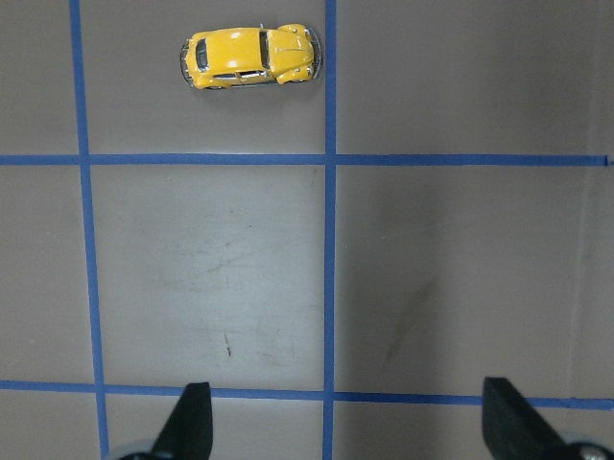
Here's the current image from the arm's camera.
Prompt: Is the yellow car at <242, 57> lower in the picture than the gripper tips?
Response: No

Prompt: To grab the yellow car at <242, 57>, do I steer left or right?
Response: left

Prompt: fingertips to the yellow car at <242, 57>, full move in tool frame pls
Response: Left by 7.0 cm, then up by 18.3 cm, then forward by 23.8 cm

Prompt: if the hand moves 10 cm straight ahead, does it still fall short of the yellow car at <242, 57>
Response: Yes

